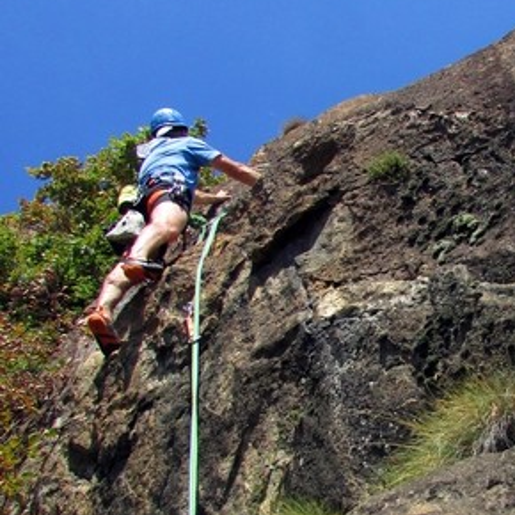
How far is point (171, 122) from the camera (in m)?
9.414
